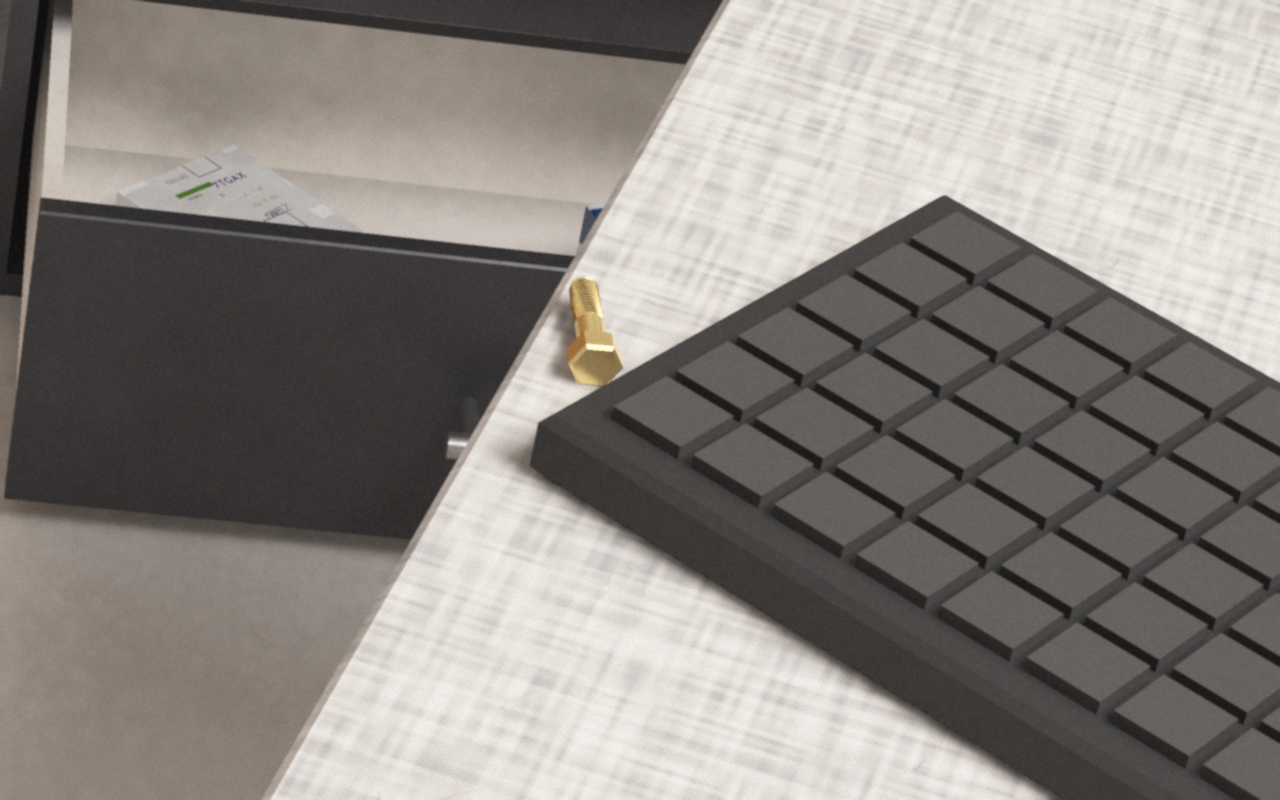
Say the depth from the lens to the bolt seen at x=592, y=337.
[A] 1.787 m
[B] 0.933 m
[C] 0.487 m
[B] 0.933 m
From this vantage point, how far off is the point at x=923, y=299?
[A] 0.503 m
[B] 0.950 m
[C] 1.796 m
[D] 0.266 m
[B] 0.950 m
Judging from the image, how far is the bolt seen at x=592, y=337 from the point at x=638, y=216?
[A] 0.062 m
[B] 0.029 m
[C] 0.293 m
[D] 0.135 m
[A] 0.062 m
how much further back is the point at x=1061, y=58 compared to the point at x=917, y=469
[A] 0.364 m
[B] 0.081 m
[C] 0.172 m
[C] 0.172 m
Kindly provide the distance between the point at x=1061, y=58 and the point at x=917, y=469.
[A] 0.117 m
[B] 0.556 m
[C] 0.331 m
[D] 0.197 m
[D] 0.197 m
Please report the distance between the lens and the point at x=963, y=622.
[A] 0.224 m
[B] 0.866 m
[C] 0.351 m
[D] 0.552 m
[B] 0.866 m
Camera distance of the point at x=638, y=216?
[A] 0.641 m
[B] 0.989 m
[B] 0.989 m
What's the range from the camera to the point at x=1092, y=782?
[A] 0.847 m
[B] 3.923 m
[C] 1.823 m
[A] 0.847 m
